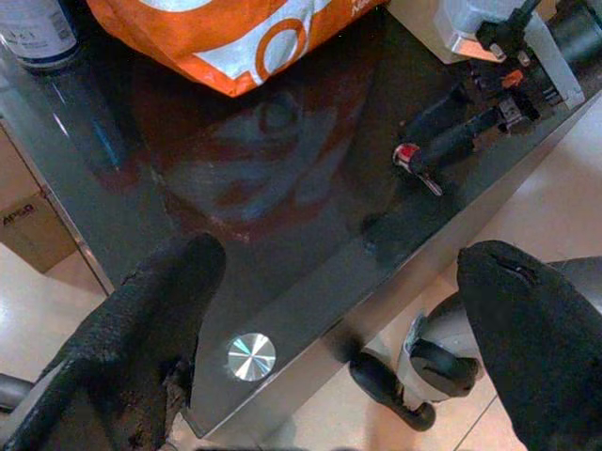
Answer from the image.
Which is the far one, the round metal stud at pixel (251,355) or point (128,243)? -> Point (128,243)
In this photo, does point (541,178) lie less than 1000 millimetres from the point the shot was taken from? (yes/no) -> Yes
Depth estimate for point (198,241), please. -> 89 millimetres
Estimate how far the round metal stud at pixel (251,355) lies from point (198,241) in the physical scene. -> 158 millimetres
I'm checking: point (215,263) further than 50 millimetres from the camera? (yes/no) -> Yes
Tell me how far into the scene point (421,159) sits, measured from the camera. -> 295 millimetres
